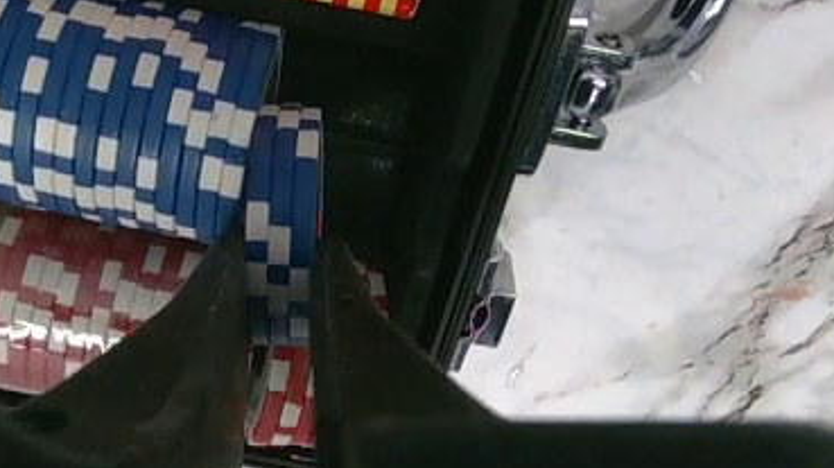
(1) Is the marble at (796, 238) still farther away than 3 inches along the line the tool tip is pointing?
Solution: No
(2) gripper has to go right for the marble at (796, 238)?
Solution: Yes
